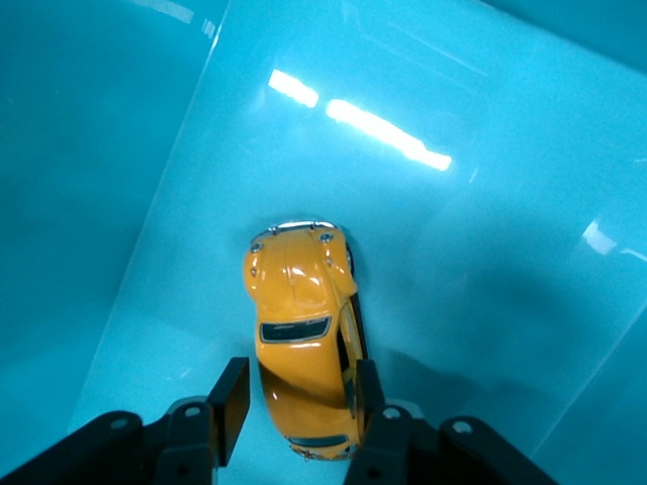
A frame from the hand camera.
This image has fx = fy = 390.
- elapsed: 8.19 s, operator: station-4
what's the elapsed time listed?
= The elapsed time is 8.19 s.
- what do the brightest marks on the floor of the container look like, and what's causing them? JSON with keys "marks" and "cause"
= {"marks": "bright white elongated streaks", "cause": "light reflecting off the glossy surface"}
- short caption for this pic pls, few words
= Yellow Beetle toy car between gripper fingers
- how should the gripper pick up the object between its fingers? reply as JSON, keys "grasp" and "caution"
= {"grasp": "close on both sides of the body", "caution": "use gentle force so the glossy finish isn't scratched"}
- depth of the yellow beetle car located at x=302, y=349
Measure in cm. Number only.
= 15
